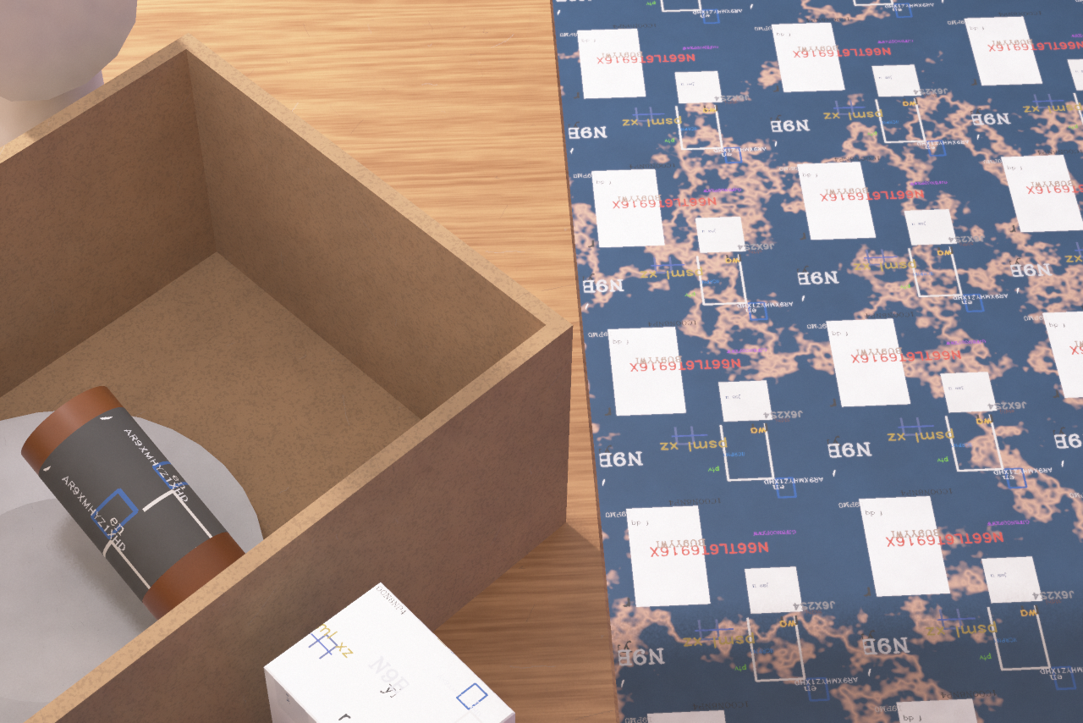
(1) From where the camera sits, does the surface at [207, 657] lie nearer than the surface at [24, 380]?
Solution: Yes.
(2) What distance is the bottle at [129, 499] from the camera at (cm)?
Solution: Its depth is about 113.2 cm.
(3) Which one is more distant from the lens: the surface at [88, 348] or the surface at [560, 389]?
Solution: The surface at [88, 348] sits farther back.
(4) Which sits further from the lens, the surface at [390, 511] or the surface at [482, 246]?
Solution: Looks like the surface at [482, 246].
(5) Give me the depth of the surface at [74, 68]. (in cm)
Solution: The surface at [74, 68] sits about 125.0 cm away.
(6) Between the surface at [24, 380] and the bottle at [129, 499], what's the distance (cm)?
Solution: The distance is about 19.5 cm.
